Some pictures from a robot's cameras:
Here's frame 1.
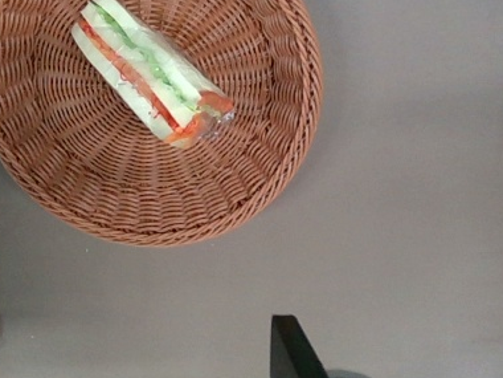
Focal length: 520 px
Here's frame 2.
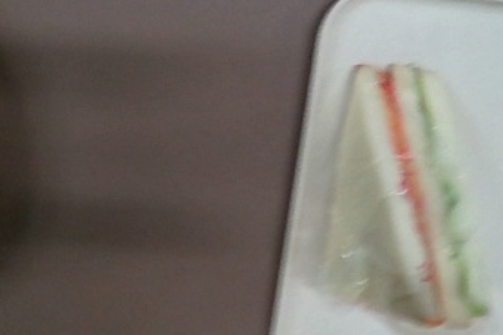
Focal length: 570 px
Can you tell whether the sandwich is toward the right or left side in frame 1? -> Left.
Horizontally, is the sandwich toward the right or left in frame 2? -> Right.
